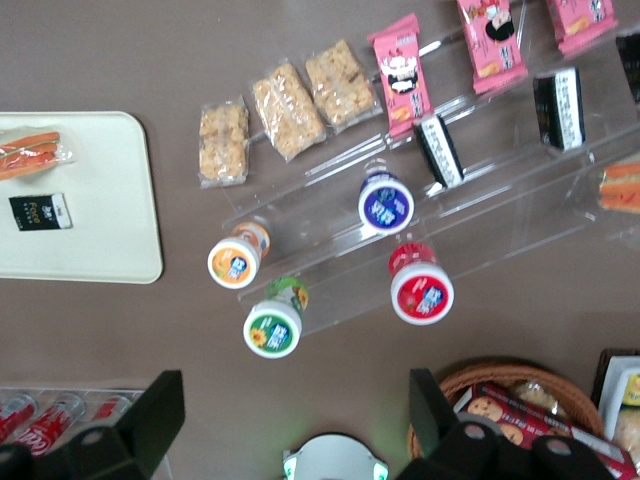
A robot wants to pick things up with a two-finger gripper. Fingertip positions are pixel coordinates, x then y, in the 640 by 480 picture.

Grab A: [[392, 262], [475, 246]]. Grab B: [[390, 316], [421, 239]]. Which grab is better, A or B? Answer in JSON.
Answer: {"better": "B", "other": "slips"}

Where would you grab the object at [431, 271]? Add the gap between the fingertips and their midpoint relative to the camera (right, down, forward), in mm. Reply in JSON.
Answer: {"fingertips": [[380, 294], [456, 272]], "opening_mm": 75, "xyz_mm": [90, 41, 372]}

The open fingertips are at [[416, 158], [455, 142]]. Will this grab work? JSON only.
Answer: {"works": true}

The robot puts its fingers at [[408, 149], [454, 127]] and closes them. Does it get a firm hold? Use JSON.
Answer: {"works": true}

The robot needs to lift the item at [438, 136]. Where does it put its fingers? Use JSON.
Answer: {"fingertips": [[413, 160], [459, 139]]}

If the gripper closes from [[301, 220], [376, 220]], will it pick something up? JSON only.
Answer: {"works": false, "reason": "finger_hits_object"}

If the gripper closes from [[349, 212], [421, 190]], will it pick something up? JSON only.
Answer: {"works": true}

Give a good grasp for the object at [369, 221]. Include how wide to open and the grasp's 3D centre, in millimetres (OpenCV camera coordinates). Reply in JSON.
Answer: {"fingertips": [[350, 210], [420, 193]], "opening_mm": 76, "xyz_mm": [64, -42, 412]}

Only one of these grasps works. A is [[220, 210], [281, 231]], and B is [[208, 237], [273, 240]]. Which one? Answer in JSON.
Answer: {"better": "B", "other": "misses"}

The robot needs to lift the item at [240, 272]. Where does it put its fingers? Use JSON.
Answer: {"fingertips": [[215, 234], [265, 276]]}

